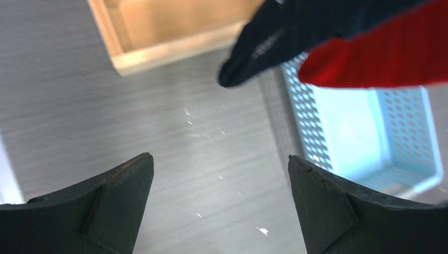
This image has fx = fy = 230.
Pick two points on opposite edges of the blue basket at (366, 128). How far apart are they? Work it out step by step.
True span: about 26.0 cm
Edges: (292, 108), (438, 150)
Span in the image = sqrt((438 - 292)^2 + (150 - 108)^2) = 152 px
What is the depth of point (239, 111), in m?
0.380
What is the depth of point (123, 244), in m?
0.104
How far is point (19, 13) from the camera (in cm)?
29.7
